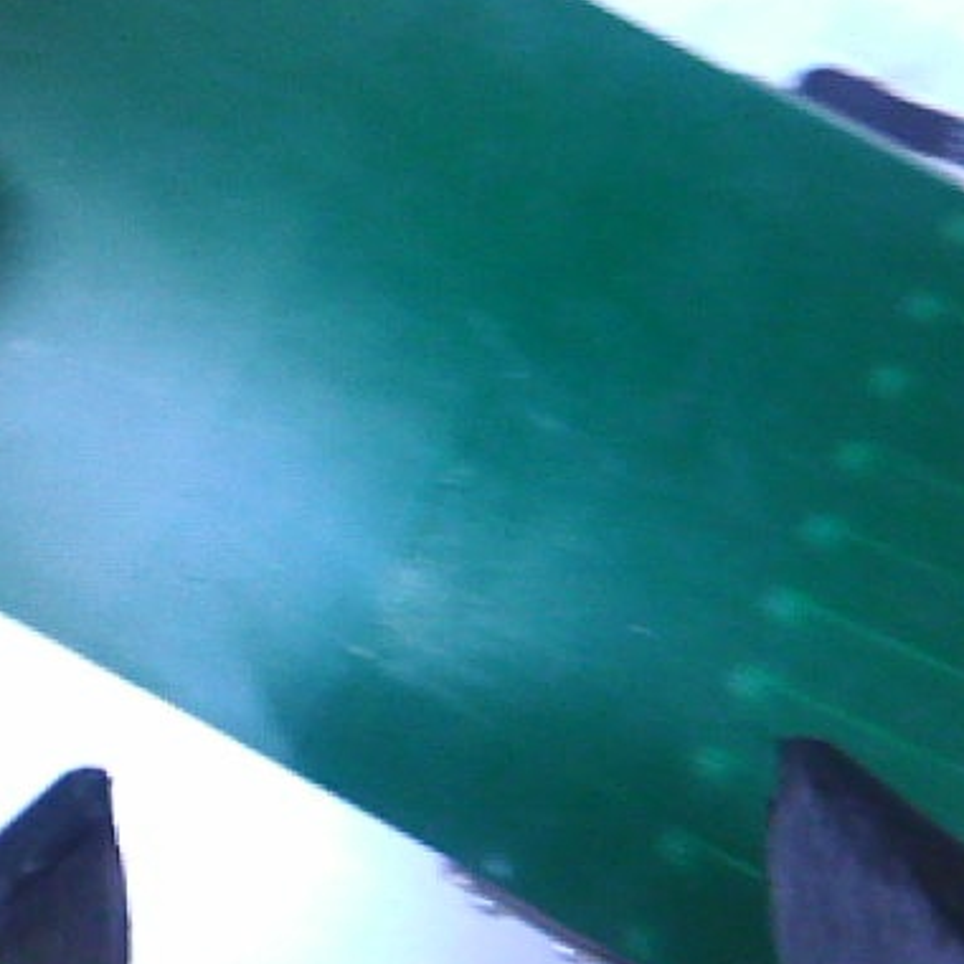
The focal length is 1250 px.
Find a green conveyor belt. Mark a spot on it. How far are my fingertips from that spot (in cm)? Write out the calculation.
Where the fingertips would meet: at (468, 853), depth ≈ 11.7 cm
Green conveyor belt: at (429, 374), depth ≈ 21.7 cm
Forward = object depth - fingertip depth = 21.7 - 11.7 = 10.0 cm
Right of the fingertips ≈ -0.4 cm
Down from the fingertips ≈ -5.6 cm
Total distance = √(forward² + right² + down²) = √(10.0² + (-0.4)² + (-5.6)²) = 11.5 cm
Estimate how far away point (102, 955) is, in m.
0.10
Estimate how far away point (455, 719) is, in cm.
21.0
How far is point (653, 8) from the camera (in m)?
0.30
